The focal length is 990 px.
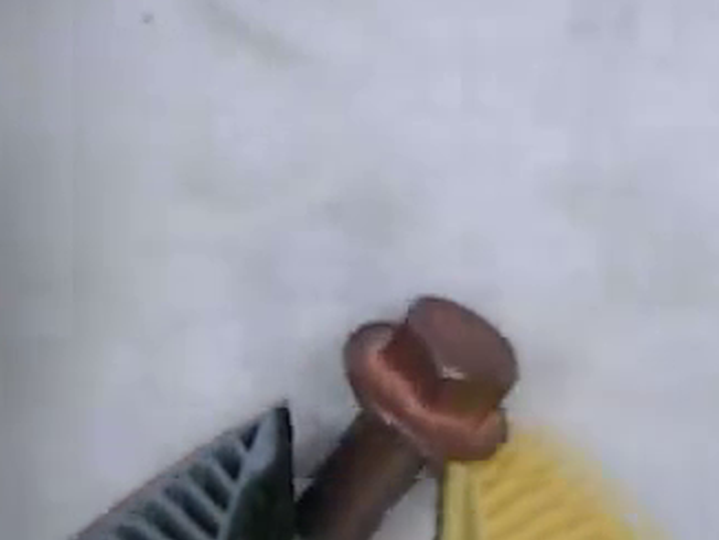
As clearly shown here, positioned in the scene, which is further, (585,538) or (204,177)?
(204,177)

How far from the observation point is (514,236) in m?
0.14

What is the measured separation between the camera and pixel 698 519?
15.4cm

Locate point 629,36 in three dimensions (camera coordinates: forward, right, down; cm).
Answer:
(12.6, 3.4, -2.9)

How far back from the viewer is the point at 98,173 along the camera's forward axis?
13.4cm

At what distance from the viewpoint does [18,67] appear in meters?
0.13

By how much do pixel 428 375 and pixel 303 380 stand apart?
3.6 centimetres

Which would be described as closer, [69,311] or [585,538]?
[585,538]

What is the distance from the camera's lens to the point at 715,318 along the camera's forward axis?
0.14 m

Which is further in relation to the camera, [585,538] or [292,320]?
[292,320]

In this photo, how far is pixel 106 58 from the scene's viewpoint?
128 millimetres

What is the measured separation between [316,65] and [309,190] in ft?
0.06

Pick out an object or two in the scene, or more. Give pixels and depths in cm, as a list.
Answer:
- coppery hex-headed bolt [433,378]: 11.4 cm

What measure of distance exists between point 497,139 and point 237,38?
0.119ft

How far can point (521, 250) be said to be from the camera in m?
0.14

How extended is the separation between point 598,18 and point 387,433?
5.8cm

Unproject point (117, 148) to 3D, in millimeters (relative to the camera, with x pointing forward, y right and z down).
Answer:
(132, -32, -16)

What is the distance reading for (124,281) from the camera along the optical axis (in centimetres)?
14.0
